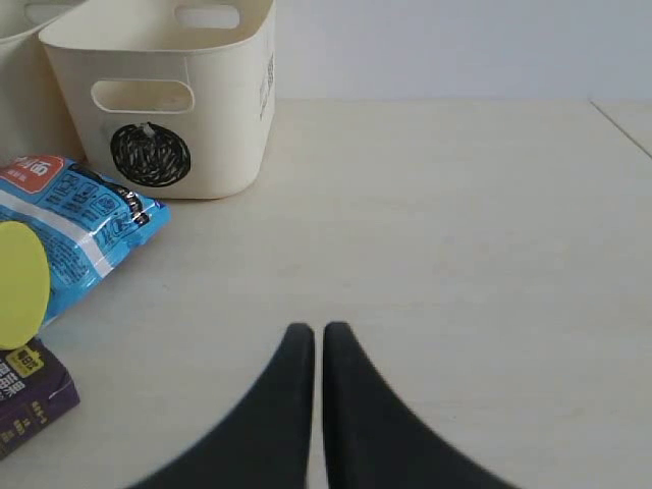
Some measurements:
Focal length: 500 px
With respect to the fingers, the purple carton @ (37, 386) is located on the left.
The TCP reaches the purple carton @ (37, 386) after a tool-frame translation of 156 millimetres to the left, 110 millimetres down and 130 millimetres forward.
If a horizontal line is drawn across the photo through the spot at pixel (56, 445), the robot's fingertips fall above it.
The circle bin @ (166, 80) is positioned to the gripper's left.
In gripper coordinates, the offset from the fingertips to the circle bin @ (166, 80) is 117 millimetres to the left, 38 millimetres up and 301 millimetres forward.
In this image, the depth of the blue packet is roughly 362 millimetres.
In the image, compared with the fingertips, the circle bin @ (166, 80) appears higher.
